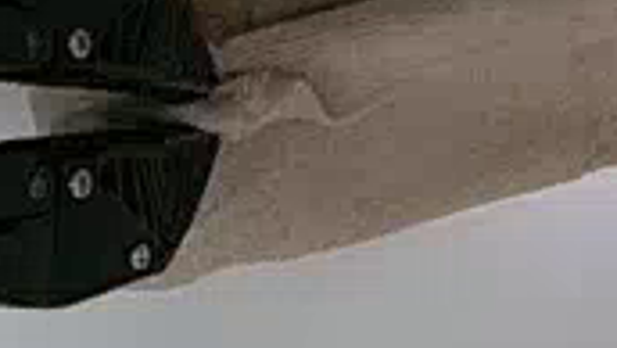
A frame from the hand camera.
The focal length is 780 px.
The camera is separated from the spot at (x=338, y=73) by 0.260 meters.
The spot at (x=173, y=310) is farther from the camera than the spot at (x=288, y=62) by 0.084 meters.
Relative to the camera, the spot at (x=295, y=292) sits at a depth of 0.350 meters.
